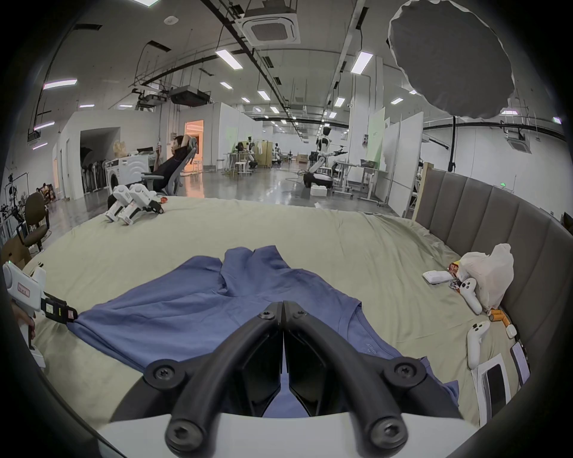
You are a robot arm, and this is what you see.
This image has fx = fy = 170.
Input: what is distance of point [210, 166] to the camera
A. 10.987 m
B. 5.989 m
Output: B. 5.989 m
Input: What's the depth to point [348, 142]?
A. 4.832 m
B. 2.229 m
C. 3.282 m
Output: A. 4.832 m
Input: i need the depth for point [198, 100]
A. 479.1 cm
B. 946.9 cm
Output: A. 479.1 cm
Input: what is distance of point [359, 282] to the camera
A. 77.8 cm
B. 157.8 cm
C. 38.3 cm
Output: C. 38.3 cm
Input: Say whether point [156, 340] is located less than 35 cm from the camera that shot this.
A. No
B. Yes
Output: B. Yes
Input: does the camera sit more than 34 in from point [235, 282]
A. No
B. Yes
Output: A. No
